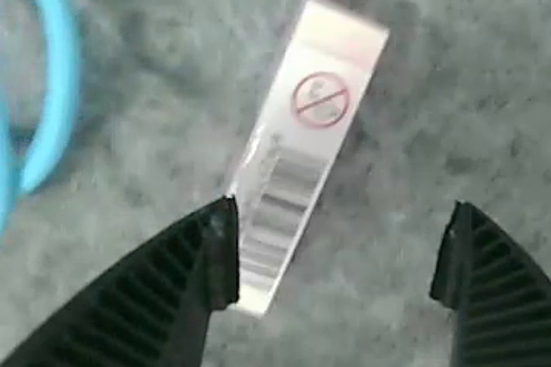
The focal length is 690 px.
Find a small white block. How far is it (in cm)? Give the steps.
Location: (300, 148)
Edges: (248, 141), (328, 174)
Size in the image = √((328 - 248)² + (174 - 141)²) = 87 px
True size ≈ 1.9 cm
Depth = focal length · true size / size in the image = 690 · 1.9 / 87 = 15.1 cm
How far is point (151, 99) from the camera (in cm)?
14.8
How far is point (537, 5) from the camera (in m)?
0.145
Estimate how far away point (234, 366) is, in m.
0.164
